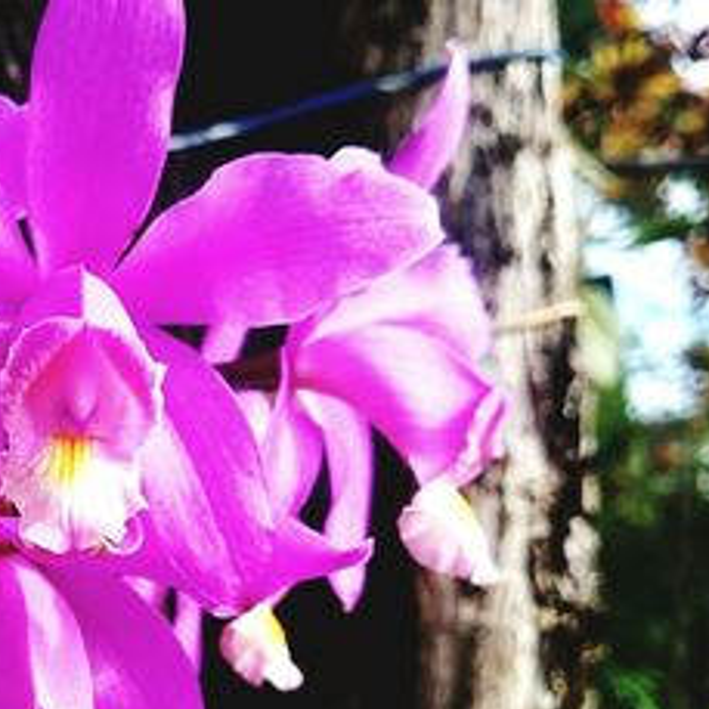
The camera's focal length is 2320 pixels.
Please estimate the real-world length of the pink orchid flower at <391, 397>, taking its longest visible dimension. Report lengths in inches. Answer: 4.9 in
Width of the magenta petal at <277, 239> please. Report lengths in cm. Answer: 2.8 cm
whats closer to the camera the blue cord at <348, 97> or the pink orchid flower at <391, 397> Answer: the pink orchid flower
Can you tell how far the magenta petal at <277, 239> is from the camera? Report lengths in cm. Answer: 39.0 cm
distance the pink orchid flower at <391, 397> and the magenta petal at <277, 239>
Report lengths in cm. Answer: 6.5 cm
